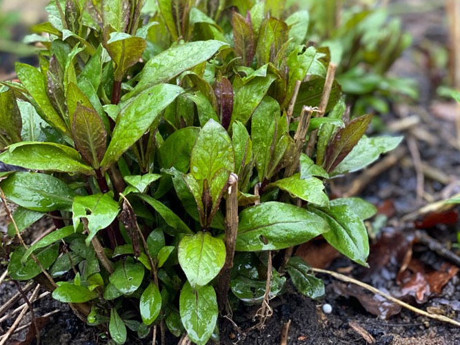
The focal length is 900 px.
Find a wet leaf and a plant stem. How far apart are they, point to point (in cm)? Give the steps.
Wet leaf: pixel (45, 157), depth ≈ 58.8 cm
Plant stem: pixel (229, 238), depth ≈ 60.0 cm
Offset in the image plane ≈ 13.1 cm
Depth offset = 60.0 − 58.8 = 1.2 cm
Total distance = √(offset in the image plane² + depth offset²) = √(13.1² + 1.2²) = 13.2 cm
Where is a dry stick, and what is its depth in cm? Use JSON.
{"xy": [392, 298], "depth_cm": 71.3}
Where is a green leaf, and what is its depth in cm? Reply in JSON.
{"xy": [174, 63], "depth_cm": 60.5}
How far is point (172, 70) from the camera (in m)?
0.603
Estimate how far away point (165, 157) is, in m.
0.629
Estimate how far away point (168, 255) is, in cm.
61.6
